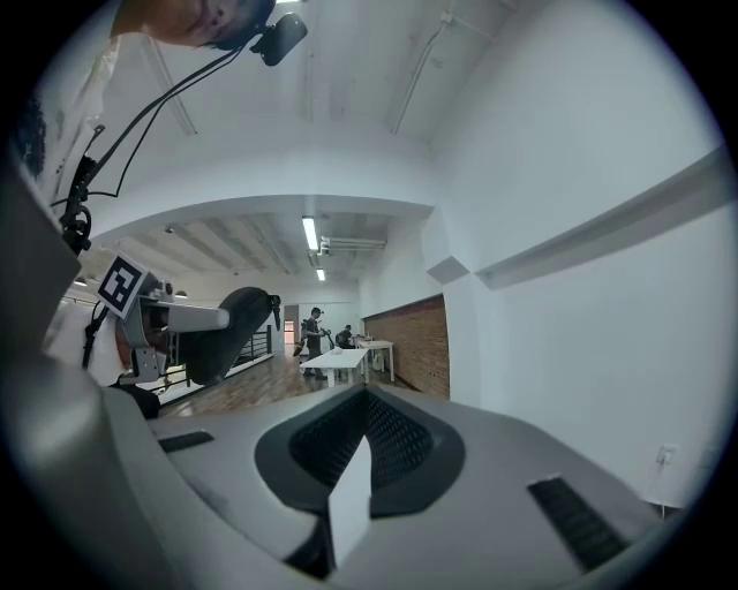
<question>How far away from the viewer does point (418, 278) sit?</question>
<answer>2.22 meters</answer>
<question>Judge whether point (386, 375) lies more than 8.1 meters away from the camera. Answer yes or no.</question>
<answer>no</answer>
<question>What distance is point (333, 324) from the camera at?</question>
<answer>5.91 meters</answer>
<question>What's the depth of point (426, 292) in this frame?</question>
<answer>2.03 meters</answer>
<question>Please give distance of point (438, 198) from point (333, 324).</question>
<answer>5.27 meters</answer>
<question>what depth is point (353, 157) at</question>
<answer>1.30 meters</answer>
<question>Camera distance of point (438, 198)?</question>
<answer>1.40 meters</answer>
<question>how far away is point (471, 284) from the camera in this shot</question>
<answer>1.22 meters</answer>
